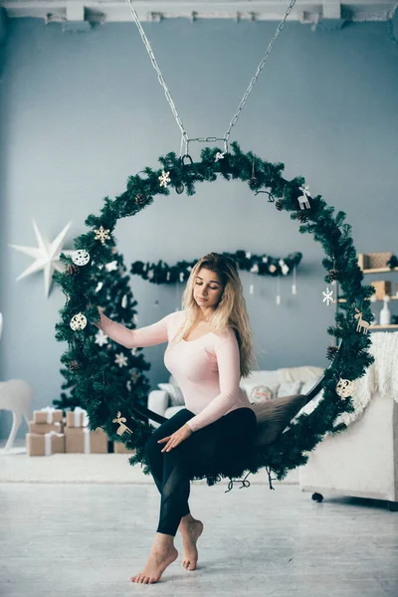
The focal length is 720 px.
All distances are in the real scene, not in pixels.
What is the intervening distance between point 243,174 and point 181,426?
1028 mm

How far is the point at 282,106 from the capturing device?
23.7 feet

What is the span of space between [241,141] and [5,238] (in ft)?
8.41

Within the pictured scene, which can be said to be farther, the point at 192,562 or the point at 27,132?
the point at 27,132

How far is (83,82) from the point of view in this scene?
23.9ft

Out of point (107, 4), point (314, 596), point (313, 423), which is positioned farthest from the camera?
point (107, 4)

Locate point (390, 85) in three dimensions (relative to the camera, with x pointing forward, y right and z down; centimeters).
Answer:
(723, 194, -216)

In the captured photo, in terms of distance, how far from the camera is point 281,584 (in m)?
2.41

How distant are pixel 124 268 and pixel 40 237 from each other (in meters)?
1.17

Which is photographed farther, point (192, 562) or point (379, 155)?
point (379, 155)

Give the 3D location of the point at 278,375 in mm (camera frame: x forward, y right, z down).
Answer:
(6430, 711, 693)

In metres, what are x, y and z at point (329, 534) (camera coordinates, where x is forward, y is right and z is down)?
(3.12, 0.57, 1.03)

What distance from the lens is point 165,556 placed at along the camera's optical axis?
98.0 inches

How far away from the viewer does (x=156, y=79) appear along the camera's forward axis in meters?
7.33

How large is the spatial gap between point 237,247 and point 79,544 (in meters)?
4.47

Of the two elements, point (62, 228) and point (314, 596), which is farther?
point (62, 228)

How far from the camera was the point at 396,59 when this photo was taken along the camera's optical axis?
23.8 feet

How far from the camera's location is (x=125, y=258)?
7113 mm

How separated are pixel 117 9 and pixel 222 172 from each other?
16.2 feet

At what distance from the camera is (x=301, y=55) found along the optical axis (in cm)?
725

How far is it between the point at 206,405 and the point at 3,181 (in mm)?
5222

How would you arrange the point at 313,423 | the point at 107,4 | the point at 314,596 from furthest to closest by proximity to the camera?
the point at 107,4 > the point at 313,423 > the point at 314,596

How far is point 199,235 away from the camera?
23.4ft
